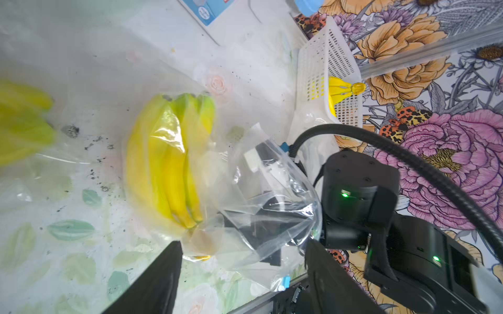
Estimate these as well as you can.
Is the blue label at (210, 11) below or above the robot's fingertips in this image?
above
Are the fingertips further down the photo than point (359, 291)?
no
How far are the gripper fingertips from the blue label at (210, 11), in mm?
about 306 mm
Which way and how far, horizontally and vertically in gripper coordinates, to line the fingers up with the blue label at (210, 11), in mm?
left 53 mm and up 145 mm
